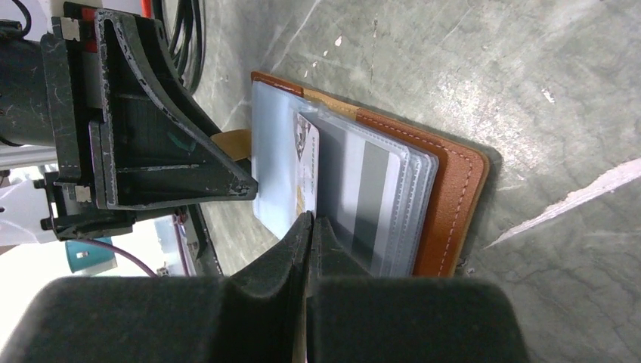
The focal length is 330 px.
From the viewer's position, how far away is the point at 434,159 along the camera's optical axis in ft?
0.344

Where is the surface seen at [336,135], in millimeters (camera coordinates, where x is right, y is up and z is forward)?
(4, 18, 138)

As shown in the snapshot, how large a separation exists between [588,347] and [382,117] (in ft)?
0.301

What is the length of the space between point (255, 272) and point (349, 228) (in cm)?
6.2

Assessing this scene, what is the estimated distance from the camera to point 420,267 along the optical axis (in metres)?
0.120

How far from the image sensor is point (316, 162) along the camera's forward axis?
142mm

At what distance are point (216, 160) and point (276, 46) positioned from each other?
0.075 meters

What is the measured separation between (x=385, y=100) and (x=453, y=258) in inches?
2.48

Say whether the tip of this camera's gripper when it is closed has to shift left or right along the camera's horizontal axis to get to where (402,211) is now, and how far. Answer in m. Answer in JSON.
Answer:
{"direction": "right", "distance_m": 0.032}

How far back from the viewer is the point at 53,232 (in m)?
0.357

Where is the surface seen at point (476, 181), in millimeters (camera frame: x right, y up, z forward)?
(45, 0, 97)

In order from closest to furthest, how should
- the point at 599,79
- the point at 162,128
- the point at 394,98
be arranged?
the point at 599,79
the point at 394,98
the point at 162,128

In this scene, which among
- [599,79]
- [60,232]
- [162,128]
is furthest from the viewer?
[60,232]

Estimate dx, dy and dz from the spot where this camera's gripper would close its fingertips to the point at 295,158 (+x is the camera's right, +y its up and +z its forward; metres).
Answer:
(-0.011, 0.030, 0.022)

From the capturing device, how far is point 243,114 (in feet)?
0.804

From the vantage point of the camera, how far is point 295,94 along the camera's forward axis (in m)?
0.173

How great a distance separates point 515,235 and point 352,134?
0.065 meters

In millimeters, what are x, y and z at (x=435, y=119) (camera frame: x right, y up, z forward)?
(37, 20, 110)

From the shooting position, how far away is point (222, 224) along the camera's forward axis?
0.348 m

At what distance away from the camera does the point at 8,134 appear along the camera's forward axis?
16.8cm

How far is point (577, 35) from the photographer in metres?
0.075

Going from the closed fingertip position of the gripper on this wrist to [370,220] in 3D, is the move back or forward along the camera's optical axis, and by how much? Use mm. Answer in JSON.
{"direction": "back", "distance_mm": 23}

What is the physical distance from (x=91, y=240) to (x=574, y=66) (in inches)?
19.13

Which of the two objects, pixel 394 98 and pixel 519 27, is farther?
pixel 394 98

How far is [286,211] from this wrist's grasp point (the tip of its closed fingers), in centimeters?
4.7

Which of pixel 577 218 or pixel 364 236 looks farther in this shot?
pixel 364 236
